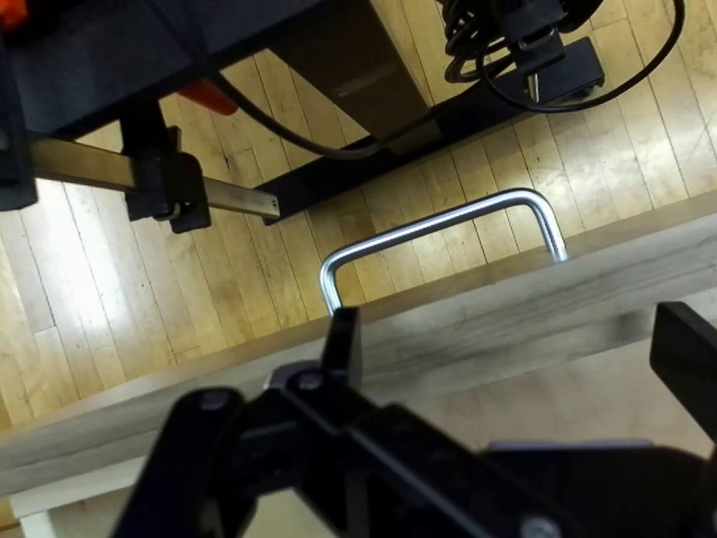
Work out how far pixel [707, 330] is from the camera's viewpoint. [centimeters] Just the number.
13.0

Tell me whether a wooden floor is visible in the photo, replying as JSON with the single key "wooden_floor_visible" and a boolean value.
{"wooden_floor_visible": true}

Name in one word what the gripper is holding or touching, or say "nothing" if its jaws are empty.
Nothing

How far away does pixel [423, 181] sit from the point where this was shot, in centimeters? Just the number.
95.3

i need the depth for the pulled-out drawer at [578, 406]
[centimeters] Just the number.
26.2

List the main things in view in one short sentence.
In view are a metal handle on a grey wood-grain drawer front, a wooden floor, black and metal stand parts, dark cables and the black gripper.

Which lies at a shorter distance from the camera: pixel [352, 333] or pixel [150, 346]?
pixel [352, 333]

